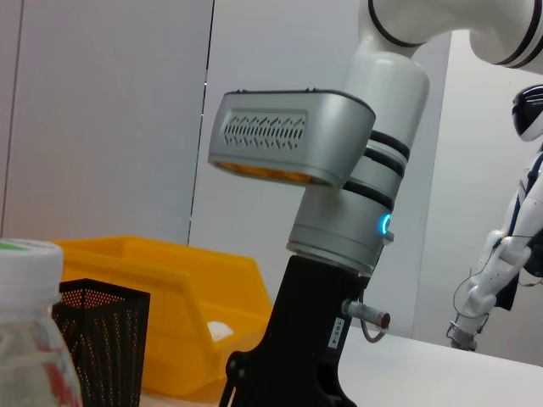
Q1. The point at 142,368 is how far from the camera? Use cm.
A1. 41.8

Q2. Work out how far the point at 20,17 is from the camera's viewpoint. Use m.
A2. 0.544

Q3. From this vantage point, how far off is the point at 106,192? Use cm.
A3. 70.5

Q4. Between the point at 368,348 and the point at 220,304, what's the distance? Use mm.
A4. 236

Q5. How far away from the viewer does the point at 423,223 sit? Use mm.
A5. 798

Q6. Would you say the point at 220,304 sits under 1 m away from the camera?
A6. Yes

